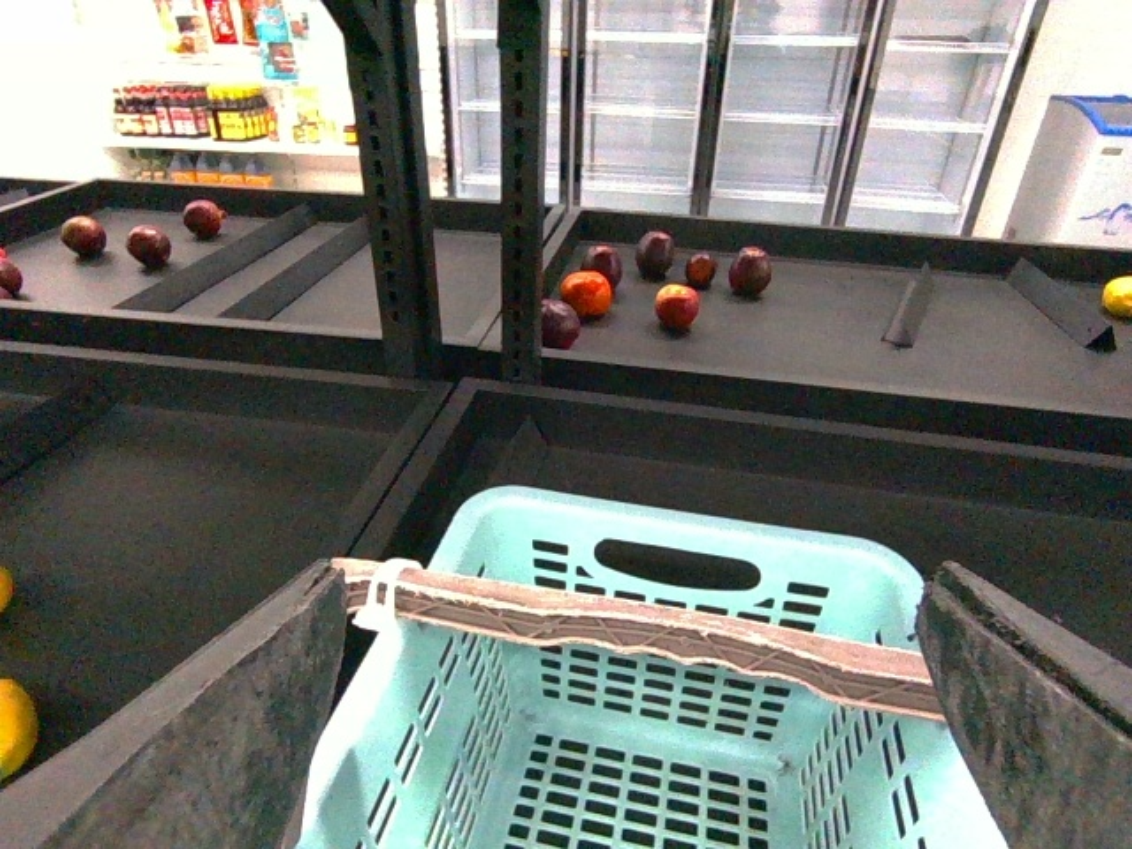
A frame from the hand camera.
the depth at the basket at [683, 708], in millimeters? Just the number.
518
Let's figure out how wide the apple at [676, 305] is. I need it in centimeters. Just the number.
7.3
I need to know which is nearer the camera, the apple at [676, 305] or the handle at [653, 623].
handle
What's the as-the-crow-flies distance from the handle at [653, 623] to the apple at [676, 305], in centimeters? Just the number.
98.6
